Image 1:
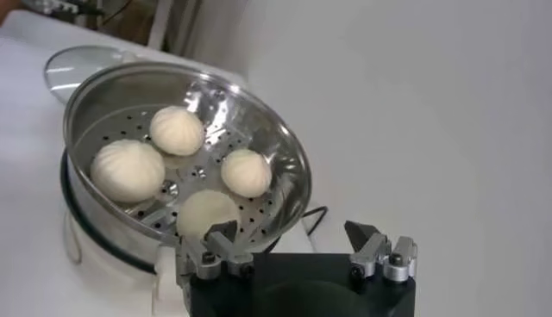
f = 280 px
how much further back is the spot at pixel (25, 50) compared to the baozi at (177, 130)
8.0 inches
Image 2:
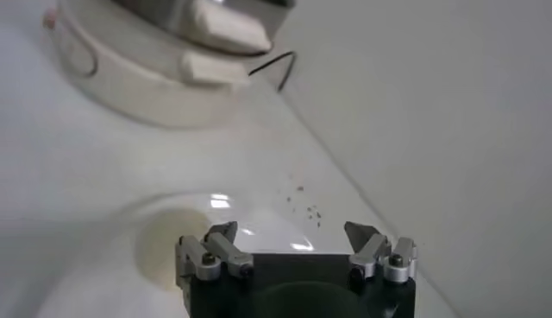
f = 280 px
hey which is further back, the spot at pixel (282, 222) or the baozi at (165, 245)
the spot at pixel (282, 222)
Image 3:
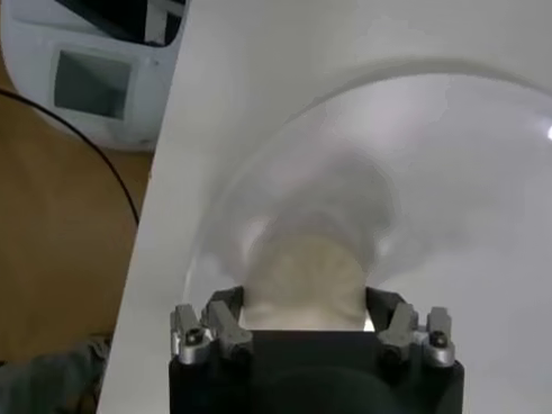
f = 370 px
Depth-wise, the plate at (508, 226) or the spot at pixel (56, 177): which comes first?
the plate at (508, 226)
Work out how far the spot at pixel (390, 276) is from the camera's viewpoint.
9.5 inches
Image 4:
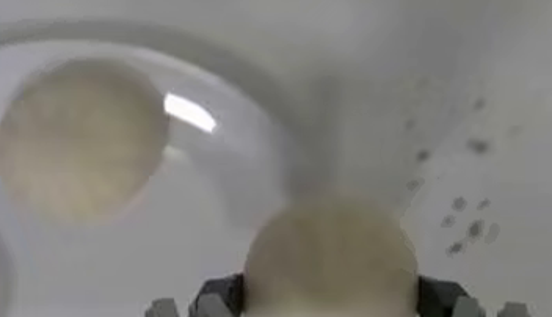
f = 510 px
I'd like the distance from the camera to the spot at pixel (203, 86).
14.2 inches
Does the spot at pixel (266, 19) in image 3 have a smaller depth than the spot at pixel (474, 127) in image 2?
yes
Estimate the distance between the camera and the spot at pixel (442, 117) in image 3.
9.2 inches
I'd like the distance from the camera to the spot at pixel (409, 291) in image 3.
9.5 inches
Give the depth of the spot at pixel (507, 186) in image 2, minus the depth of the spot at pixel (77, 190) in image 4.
2.7 inches
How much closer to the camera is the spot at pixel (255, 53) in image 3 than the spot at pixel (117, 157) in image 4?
2.9 inches
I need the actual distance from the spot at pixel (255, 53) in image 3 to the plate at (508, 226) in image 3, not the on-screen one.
8.2 inches
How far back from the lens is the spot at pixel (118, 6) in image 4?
14.0 inches
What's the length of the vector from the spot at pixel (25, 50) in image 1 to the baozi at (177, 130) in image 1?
18.9 inches
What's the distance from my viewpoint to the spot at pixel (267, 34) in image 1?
35.5 inches
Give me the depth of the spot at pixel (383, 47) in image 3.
10.0 inches
